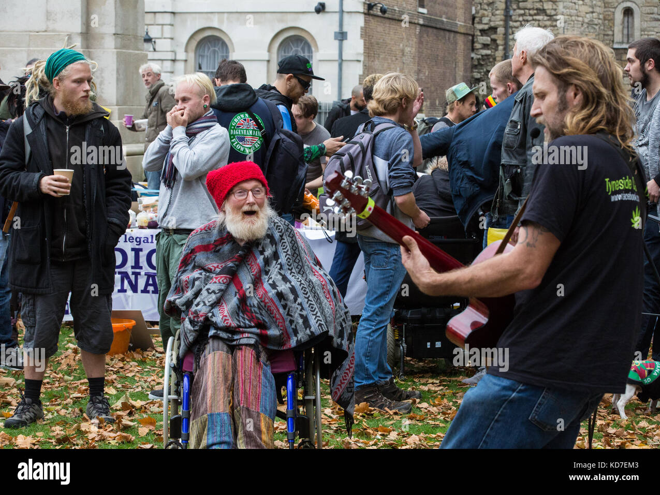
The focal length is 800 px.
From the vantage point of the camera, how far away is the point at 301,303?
4.25 m

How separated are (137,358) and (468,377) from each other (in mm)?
3023

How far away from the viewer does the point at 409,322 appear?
6693 mm

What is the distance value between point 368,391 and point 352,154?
172cm

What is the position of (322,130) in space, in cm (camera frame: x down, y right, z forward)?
(-136, -8, 930)

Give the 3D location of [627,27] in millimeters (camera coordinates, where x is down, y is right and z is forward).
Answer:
(-10407, 14039, 37907)

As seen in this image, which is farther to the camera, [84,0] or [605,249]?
[84,0]

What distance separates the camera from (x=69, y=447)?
500 centimetres

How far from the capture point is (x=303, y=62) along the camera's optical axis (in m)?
7.15

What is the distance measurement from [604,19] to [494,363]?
38.8 m

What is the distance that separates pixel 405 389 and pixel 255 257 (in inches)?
104

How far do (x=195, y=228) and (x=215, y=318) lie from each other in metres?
1.59

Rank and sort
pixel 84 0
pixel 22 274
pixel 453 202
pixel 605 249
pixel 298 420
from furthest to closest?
pixel 84 0 > pixel 453 202 > pixel 22 274 > pixel 298 420 > pixel 605 249

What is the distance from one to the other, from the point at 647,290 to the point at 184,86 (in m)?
3.76

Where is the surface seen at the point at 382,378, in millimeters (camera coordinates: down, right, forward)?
(977, 389, 5970)

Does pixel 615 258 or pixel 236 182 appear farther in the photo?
pixel 236 182

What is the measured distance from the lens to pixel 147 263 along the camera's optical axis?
819 cm

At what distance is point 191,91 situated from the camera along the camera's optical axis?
5.58m

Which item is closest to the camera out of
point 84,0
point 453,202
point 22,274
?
point 22,274

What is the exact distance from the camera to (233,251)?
14.6 ft

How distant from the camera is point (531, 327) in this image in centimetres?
265

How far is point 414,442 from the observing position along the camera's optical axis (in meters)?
5.20
